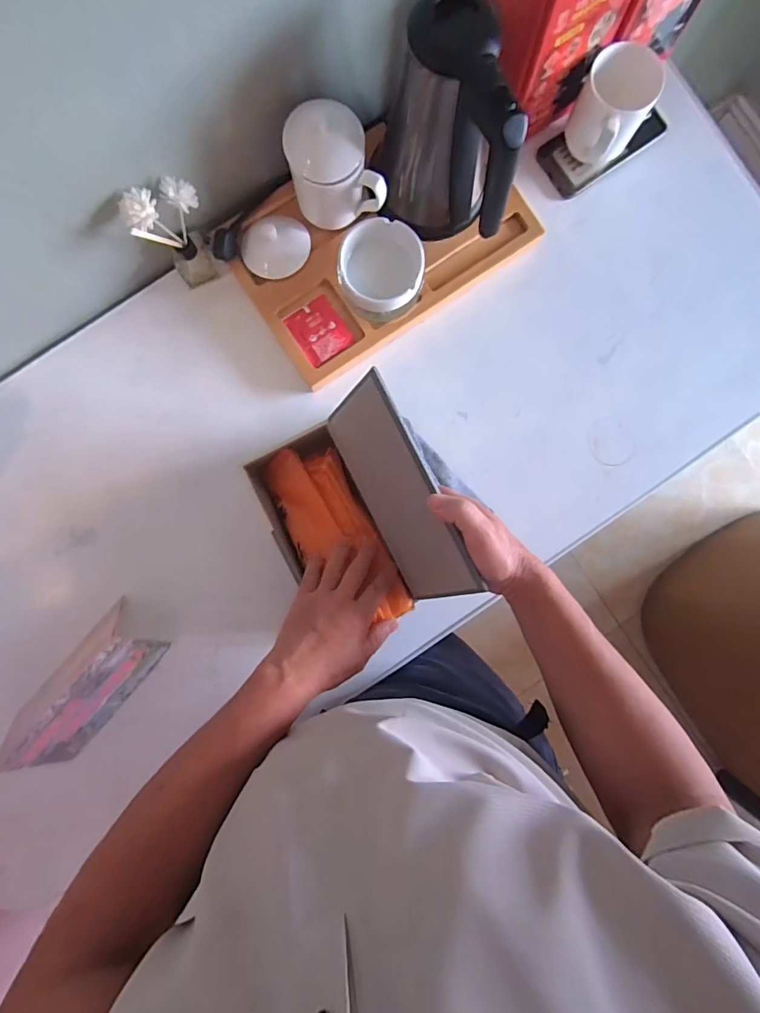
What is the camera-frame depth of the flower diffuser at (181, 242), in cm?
54.9
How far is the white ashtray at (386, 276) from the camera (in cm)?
56.2
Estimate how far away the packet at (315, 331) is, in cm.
59.3
